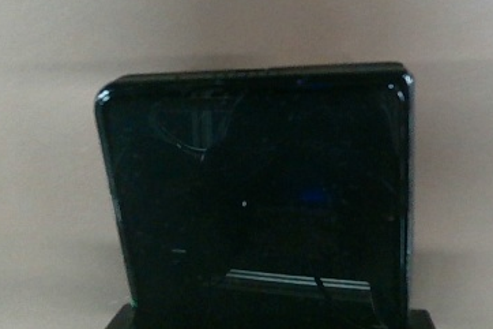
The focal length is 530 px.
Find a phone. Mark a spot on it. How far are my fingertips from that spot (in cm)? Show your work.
Where the fingertips would meet: at (280, 328), depth ≈ 16.4 cm
Phone: at (259, 182), depth ≈ 12.1 cm
Forward = object depth − fingertip depth = 12.1 − 16.4 = -4.3 cm
Right of the fingertips ≈ -0.2 cm
Down from the fingertips ≈ -4.9 cm
Distance = √(forward² + right² + down²) = √((-4.3)² + (-0.2)² + (-4.9)²) = 6.5 cm
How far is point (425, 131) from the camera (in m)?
0.159
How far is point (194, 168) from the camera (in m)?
0.120
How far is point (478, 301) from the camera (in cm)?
17.6
